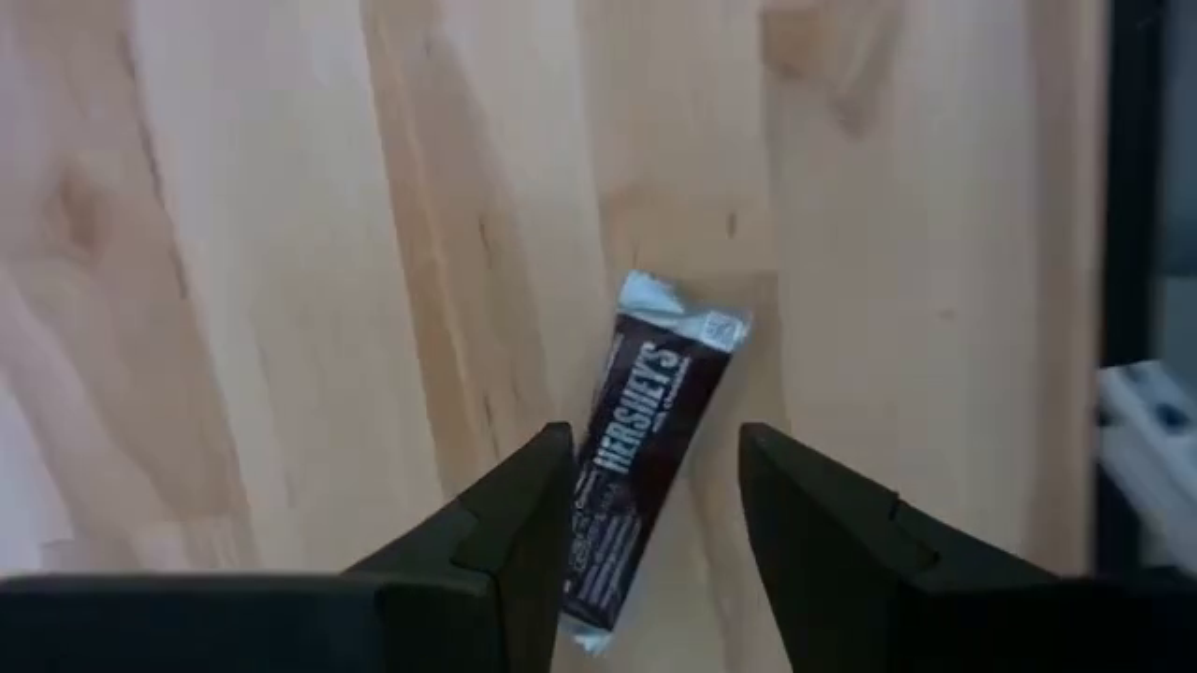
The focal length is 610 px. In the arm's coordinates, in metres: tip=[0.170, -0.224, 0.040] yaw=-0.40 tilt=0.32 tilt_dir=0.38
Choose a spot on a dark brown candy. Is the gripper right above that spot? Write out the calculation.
Dark brown candy: at (638, 449)
Going straight down, the gripper lands at: (623, 414)
Offset right in the picture ≈ 0.003 m
Offset up in the picture ≈ -0.007 m
Picture right, in the arm's axes = (cos(yaw), sin(yaw)) = (cos(-0.40), sin(-0.40)) = (0.921, -0.389)
Picture up, in the arm's axes = (-sin(yaw), cos(yaw)) = (0.389, 0.921)
Move = offset right × picture right + offset up × picture up = 0.003 × (0.921, -0.389) + (-0.007) × (0.389, 0.921) = (0.000, -0.008) m
Target = tip + move = (0.170, -0.224) + (0.000, -0.008) = (0.170, -0.232) m
Distance to move = √(0.000² + (-0.008)²) = 0.008 m
Lined up (within 0.02 m)? 0.008 < 0.02, so yes
